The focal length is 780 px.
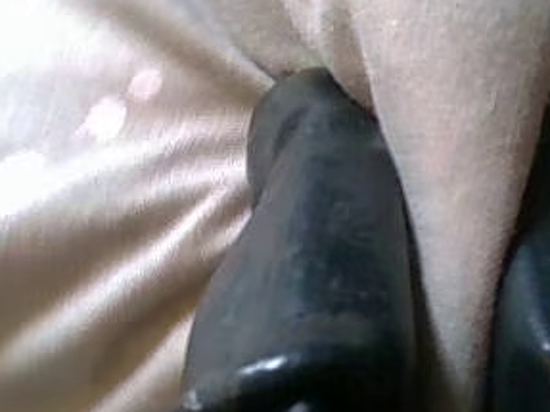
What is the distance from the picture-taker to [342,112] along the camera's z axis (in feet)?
0.21

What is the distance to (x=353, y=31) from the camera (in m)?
0.07

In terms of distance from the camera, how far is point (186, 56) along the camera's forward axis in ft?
0.34

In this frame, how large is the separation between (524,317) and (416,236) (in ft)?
0.03

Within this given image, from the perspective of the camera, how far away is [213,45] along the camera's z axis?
100 millimetres

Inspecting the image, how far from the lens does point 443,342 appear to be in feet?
0.18

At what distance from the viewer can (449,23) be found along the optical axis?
0.06 meters

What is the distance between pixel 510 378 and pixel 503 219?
1.2 centimetres

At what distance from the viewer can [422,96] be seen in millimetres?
59

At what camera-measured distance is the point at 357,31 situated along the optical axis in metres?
0.06

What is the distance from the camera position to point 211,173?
99 millimetres

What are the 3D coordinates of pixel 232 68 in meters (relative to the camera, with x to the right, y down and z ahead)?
(-0.005, -0.017, 0.099)

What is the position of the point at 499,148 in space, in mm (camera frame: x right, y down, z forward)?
(17, -4, 57)

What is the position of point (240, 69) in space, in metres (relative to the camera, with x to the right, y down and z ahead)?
(-0.004, -0.017, 0.099)
